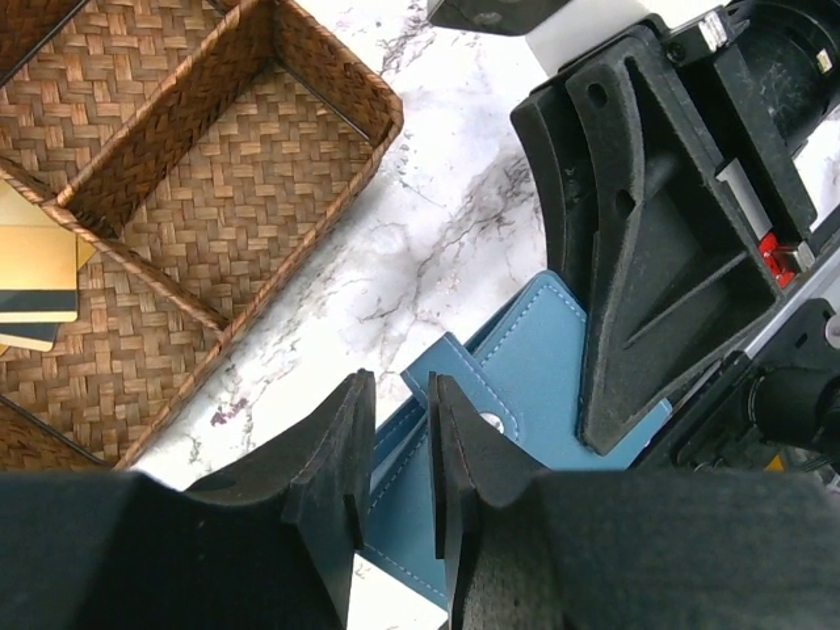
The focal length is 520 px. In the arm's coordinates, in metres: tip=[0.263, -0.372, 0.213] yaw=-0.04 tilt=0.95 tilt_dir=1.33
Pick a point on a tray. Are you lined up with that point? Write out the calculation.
Tray: at (200, 141)
Where the gripper would land if it went straight down: (392, 383)
Gap right in the picture ≈ -0.083 m
Gap up in the picture ≈ 0.138 m
Picture right, in the arm's axes = (cos(yaw), sin(yaw)) = (cos(-0.04), sin(-0.04)) = (0.999, -0.040)
Picture up, in the arm's axes = (-sin(yaw), cos(yaw)) = (0.040, 0.999)
Move = gap right × picture right + gap up × picture up = -0.083 × (0.999, -0.040) + 0.138 × (0.040, 0.999) = (-0.077, 0.141) m
New position = tip + move = (0.263, -0.372) + (-0.077, 0.141) = (0.186, -0.231) m
Distance to move = √((-0.077)² + 0.141²) = 0.161 m
Lined up (within 0.02 m)? 0.161 ≥ 0.02, so no
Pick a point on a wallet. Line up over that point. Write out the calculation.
Wallet: at (517, 370)
Where the gripper would land if it went straight down: (392, 383)
Gap right in the picture ≈ 0.039 m
Gap up in the picture ≈ 0.005 m
Picture right, in the arm's axes = (cos(yaw), sin(yaw)) = (cos(-0.04), sin(-0.04)) = (0.999, -0.040)
Picture up, in the arm's axes = (-sin(yaw), cos(yaw)) = (0.040, 0.999)
Move = gap right × picture right + gap up × picture up = 0.039 × (0.999, -0.040) + 0.005 × (0.040, 0.999) = (0.039, 0.003) m
New position = tip + move = (0.263, -0.372) + (0.039, 0.003) = (0.302, -0.369) m
Distance to move = √(0.039² + 0.003²) = 0.039 m
Already lined up (within 0.02 m)? 0.039 ≥ 0.02, so no
